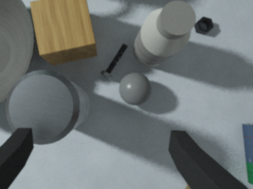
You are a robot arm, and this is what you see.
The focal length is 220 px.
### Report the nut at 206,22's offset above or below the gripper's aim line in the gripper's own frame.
0.057 metres up

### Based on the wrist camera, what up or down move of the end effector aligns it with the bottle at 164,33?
0.054 metres up

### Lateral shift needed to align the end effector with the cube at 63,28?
0.040 metres to the left

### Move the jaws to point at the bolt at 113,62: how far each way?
0.015 metres to the right, then 0.010 metres up

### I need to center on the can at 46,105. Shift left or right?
Left

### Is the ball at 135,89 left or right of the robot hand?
Right

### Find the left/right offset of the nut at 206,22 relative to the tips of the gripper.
0.137 metres to the right

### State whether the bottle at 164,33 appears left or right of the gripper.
Right

